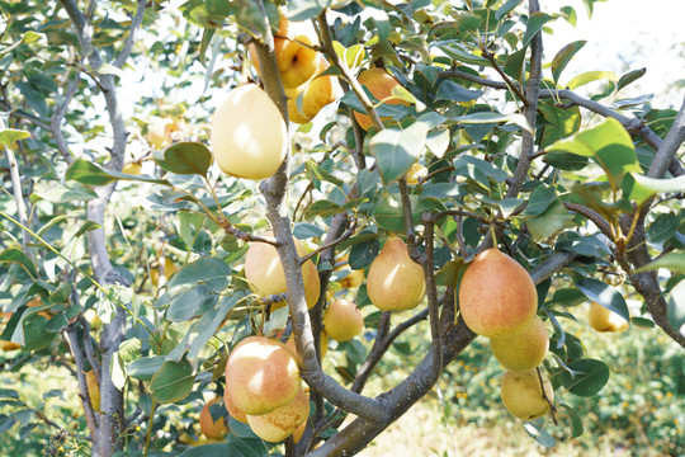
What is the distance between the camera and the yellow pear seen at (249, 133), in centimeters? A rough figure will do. 78 cm or so.
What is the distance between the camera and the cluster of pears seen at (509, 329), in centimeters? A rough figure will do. 89 cm or so.
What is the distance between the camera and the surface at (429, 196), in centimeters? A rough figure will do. 89 cm or so.
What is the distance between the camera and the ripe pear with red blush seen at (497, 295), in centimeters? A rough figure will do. 88 cm or so.
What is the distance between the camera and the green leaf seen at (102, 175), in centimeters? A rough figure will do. 81 cm or so.
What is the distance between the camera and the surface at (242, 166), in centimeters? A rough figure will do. 78 cm or so.
